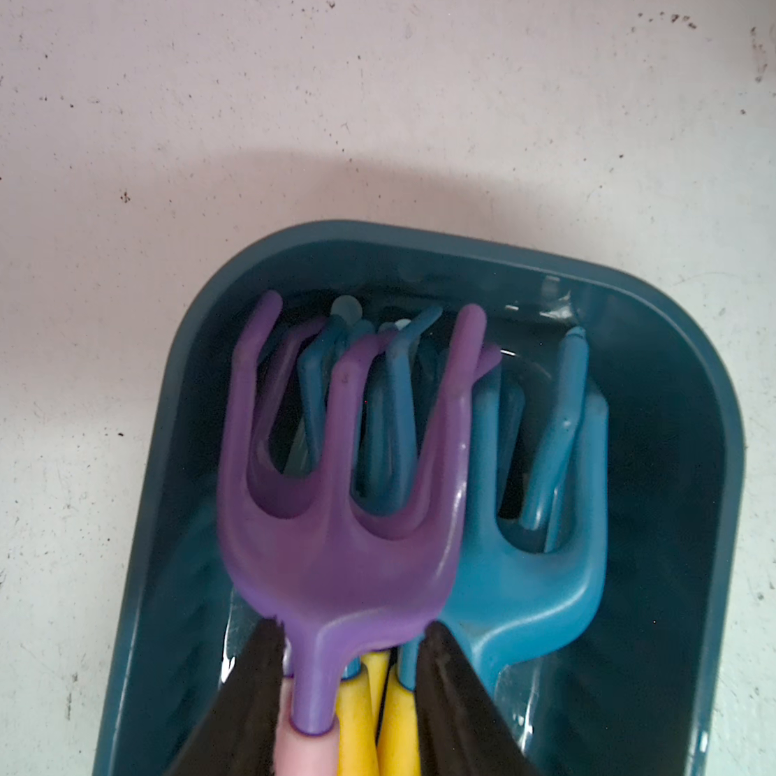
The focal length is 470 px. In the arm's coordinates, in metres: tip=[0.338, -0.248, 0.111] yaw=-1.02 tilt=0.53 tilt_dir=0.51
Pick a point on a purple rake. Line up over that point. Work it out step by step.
Purple rake: pixel (341, 551)
Spot straight below the gripper: (343, 586)
Error right in the image: about -0.001 m
Error up in the image: about 0.009 m
Image right, in the arm's axes = (cos(yaw), sin(yaw)) = (cos(-1.02), sin(-1.02)) = (0.523, -0.852)
Image up, in the arm's axes = (-sin(yaw), cos(yaw)) = (0.852, 0.523)
Move = error right * image right + error up * image up = -0.001 * (0.523, -0.852) + 0.009 * (0.852, 0.523) = (0.007, 0.006) m
New position = tip + move = (0.338, -0.248) + (0.007, 0.006) = (0.345, -0.242) m
Distance to move = sqrt(0.007^2 + 0.006^2) = 0.009 m
Lined up before moving (within 0.02 m)? 0.009 < 0.02, so yes
